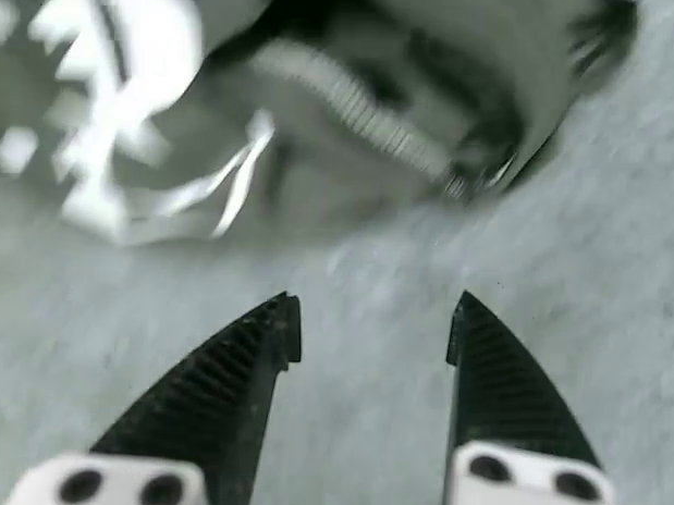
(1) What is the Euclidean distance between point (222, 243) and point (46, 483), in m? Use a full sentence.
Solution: In the real scene, point (222, 243) and point (46, 483) are separated by 0.14 m, point to point.
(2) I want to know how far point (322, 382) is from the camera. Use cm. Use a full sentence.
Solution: Seen from the camera, point (322, 382) lies at a depth of 23 cm.
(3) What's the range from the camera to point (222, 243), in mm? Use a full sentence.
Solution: Looking through the camera, point (222, 243) is about 208 mm away.
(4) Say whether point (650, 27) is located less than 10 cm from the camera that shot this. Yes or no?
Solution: No
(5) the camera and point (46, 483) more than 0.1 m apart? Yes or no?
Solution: No
